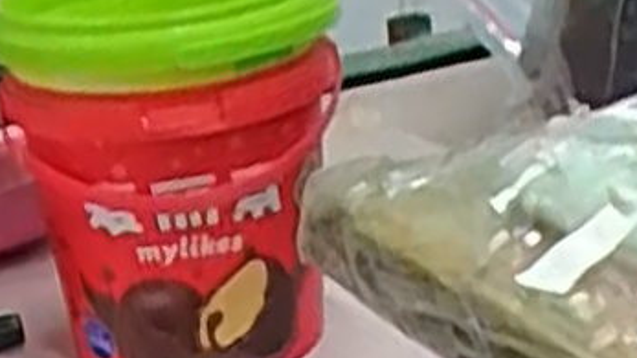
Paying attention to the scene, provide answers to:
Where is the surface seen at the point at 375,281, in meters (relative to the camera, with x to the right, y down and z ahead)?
(0.013, 0.024, 0.337)

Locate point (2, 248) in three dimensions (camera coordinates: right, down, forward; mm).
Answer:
(-155, 34, 685)

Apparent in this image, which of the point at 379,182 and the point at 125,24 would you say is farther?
the point at 125,24

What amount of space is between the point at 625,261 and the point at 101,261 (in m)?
0.296

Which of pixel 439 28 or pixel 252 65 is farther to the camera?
pixel 439 28

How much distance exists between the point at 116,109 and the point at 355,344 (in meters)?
0.145

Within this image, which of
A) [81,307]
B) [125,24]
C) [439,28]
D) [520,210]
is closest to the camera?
[520,210]

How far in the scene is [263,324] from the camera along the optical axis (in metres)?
0.557

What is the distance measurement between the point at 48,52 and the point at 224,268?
4.21 inches

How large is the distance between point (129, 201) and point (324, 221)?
184 mm

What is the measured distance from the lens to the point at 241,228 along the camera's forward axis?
0.536 metres

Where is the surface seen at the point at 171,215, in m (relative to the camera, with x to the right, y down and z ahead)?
(-0.055, 0.014, 0.529)

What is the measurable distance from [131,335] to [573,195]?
0.289m

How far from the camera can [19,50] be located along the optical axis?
1.713 ft

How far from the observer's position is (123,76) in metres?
0.506

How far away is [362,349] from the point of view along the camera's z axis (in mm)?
572

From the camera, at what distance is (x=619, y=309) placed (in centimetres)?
27.3

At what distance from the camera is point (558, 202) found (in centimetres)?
30.6

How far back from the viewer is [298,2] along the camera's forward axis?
526mm

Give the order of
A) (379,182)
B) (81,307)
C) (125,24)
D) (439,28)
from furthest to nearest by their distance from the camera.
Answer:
(439,28) → (81,307) → (125,24) → (379,182)

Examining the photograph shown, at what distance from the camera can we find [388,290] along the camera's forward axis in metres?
0.333

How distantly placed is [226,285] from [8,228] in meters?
0.176

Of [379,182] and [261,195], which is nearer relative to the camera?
[379,182]
